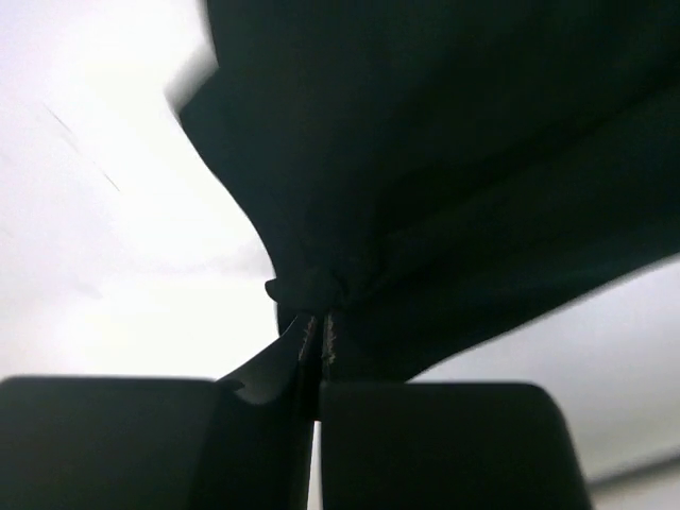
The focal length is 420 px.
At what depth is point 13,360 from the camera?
0.871 feet

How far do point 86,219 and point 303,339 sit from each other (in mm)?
201

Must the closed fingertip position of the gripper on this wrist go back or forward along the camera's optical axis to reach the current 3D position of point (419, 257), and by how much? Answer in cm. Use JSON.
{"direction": "forward", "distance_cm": 8.1}

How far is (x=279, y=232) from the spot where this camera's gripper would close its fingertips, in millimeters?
97

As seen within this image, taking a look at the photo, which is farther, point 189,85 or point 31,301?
point 31,301

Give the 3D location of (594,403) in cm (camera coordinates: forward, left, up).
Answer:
(26.0, -16.0, -9.1)

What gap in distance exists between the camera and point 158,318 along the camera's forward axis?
0.838 feet

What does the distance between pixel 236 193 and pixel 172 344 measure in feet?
0.343

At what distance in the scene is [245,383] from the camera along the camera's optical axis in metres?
0.076

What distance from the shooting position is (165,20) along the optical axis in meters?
0.215

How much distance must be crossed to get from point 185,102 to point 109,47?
0.157 ft

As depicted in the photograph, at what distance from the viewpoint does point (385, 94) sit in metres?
0.206

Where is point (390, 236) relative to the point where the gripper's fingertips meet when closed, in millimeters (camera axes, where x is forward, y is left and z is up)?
(82, -34, 29)

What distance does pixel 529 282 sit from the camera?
0.754 ft

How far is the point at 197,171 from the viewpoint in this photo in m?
0.233

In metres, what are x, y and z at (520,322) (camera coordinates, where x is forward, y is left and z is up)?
(0.247, -0.107, -0.038)

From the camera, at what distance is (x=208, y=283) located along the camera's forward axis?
0.817ft

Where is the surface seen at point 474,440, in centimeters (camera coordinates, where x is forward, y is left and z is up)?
(3.1, -1.0, -1.4)

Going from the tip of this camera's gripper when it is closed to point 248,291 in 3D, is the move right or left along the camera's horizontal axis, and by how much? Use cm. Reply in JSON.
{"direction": "left", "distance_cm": 4.9}

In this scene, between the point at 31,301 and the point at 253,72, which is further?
the point at 31,301

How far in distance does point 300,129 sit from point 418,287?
0.106m

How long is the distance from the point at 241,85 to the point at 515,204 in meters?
0.156

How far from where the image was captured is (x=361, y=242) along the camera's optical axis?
234mm

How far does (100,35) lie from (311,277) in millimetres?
171
